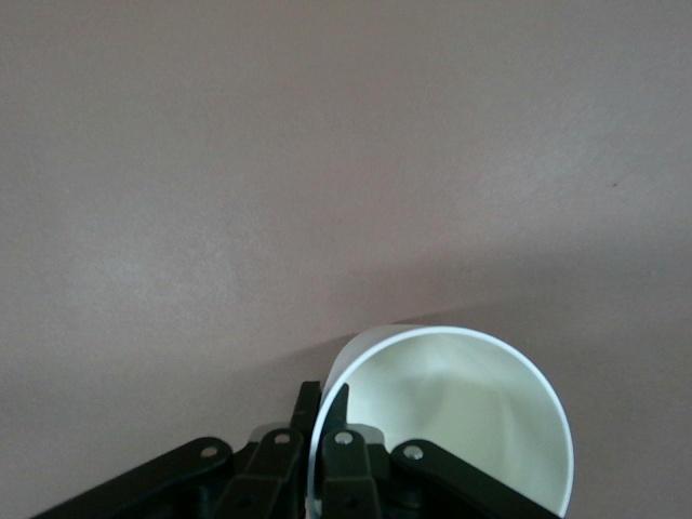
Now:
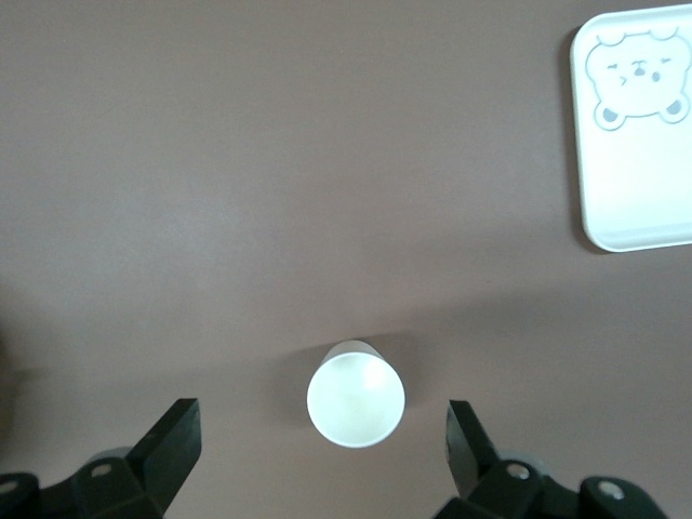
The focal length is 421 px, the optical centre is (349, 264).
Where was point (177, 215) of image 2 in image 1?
[29, 104]
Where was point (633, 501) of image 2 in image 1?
on the gripper
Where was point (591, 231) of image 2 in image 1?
out of view
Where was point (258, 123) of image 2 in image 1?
out of view
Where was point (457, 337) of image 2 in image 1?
[567, 298]
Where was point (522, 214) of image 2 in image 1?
[667, 56]
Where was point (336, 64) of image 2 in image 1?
out of view
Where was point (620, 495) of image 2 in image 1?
on the gripper
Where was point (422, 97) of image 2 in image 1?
out of view
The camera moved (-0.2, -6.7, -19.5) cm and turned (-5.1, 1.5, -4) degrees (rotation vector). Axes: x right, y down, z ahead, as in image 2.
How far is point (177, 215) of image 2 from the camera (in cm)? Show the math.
Match in image 1: (29, 104)
Lens distortion: small
Without the rotation = (29, 104) rotated by (5.1, -1.5, 4) degrees = (11, 31)
Parallax in y = 31 - 215 = -184 px
Pixels from centre = 31 - 264 = -233 px
Depth = (focal length * move down - pixels from centre * move ahead) / parallax = (421 * (-6.7) - (-233) * (-19.5)) / (-184) = (-2820.7 - 4543.5) / (-184) = -7364.2 / (-184) = 40.0 cm
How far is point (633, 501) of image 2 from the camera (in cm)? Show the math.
Match in image 1: it moves with the camera, so can't triangulate
Estimated depth ~ 9.2 cm
